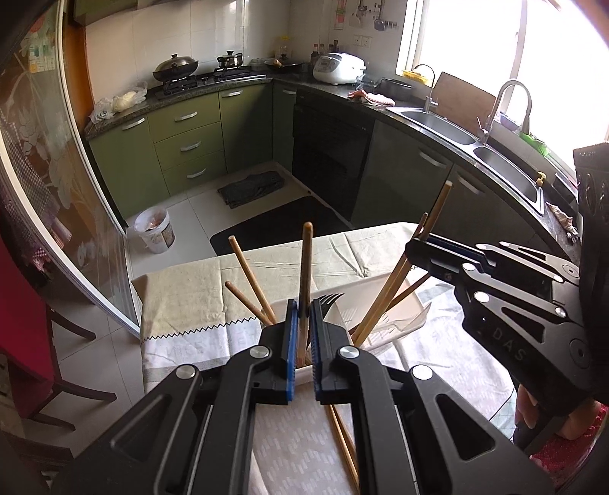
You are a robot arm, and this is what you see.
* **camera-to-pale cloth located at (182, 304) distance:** 13.7 inches
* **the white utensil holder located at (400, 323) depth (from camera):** 7.7 inches
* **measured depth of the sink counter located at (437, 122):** 38.0 inches
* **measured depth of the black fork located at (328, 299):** 8.4 inches
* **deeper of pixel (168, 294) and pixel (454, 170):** pixel (454, 170)
